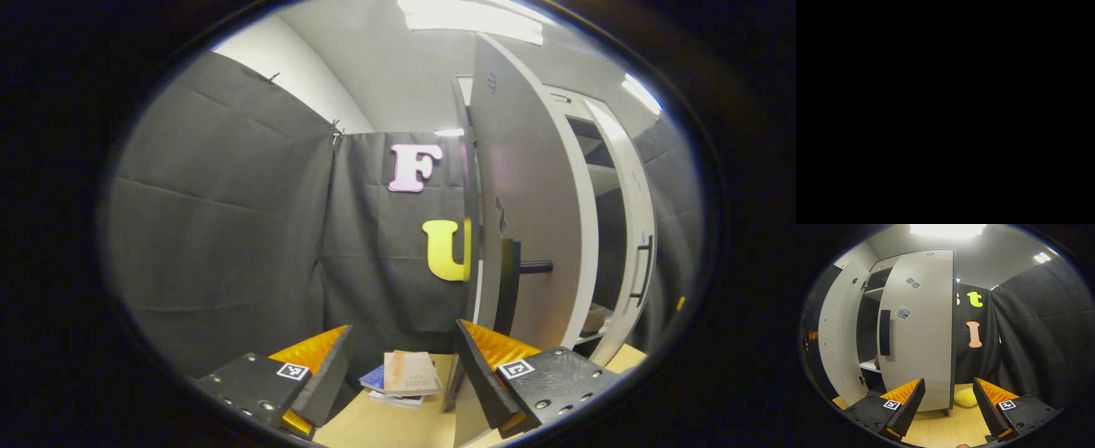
- Give me the depth of the point at x=1009, y=319. Use a full sentence.
- The scene depth at the point at x=1009, y=319 is 0.882 m.
- Distance from camera: which is greater, the point at x=1001, y=336 or the point at x=1034, y=331? Use a full sentence.
- When the point at x=1001, y=336 and the point at x=1034, y=331 are compared by camera distance, the farther is the point at x=1001, y=336.
- How far away from the viewer does the point at x=976, y=314 sit? Use a full sentence.
- The picture puts the point at x=976, y=314 at a depth of 1.135 m.
- Depth check: which is nearer the camera, the point at x=1007, y=347 or the point at x=1030, y=324? Use a full sentence.
- Weighing the point at x=1007, y=347 against the point at x=1030, y=324 for camera distance, the nearer is the point at x=1030, y=324.
- How far into the scene is the point at x=1016, y=390, counting from the camera? Use a full sentence.
- The camera's distance to the point at x=1016, y=390 comes out to 0.621 m.
- What's the distance between the point at x=1001, y=336 and the point at x=1009, y=319? Use a full sentence.
- The segment joining the point at x=1001, y=336 and the point at x=1009, y=319 has a length of 0.237 m.
